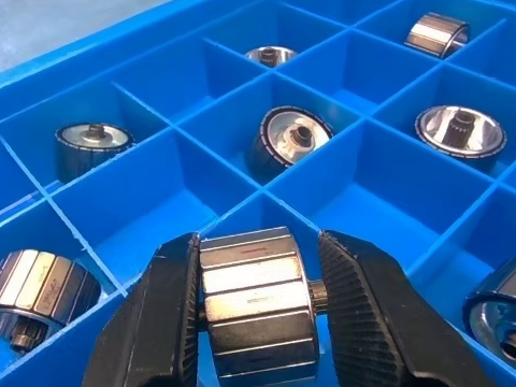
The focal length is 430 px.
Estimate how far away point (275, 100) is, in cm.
19.1
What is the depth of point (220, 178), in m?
0.16
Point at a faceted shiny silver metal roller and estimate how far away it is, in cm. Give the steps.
Position in the image: (257, 298)
Edge pixels: (244, 233), (273, 385)
Apparent size = sqrt((273 - 244)^2 + (385 - 233)^2) = 155 px
Actual size: about 3.3 cm
Depth = focal length * actual size / apparent size = 430 * 3.3 / 155 = 9.2 cm
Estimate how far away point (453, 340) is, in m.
0.06
